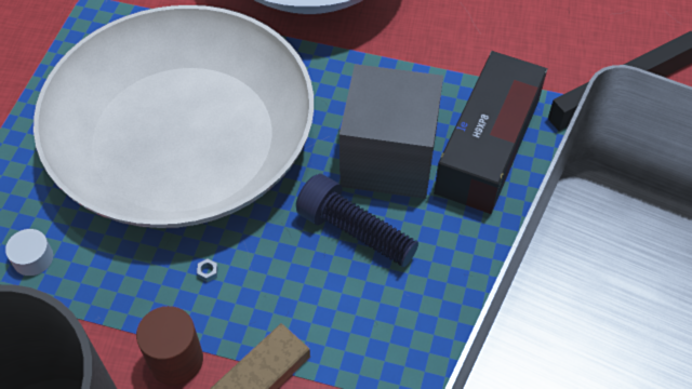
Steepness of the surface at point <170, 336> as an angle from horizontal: 0°
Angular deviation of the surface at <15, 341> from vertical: 0°
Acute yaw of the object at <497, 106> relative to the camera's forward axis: 24°
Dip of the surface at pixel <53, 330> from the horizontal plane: 90°
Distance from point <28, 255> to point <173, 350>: 4.1 in
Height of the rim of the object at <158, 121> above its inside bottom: 1.1 in
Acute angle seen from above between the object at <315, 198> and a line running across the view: 35°
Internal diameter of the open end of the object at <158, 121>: 5.7 in
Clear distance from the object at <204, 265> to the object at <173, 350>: 1.2 in
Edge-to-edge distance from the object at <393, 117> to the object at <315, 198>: 0.3 in
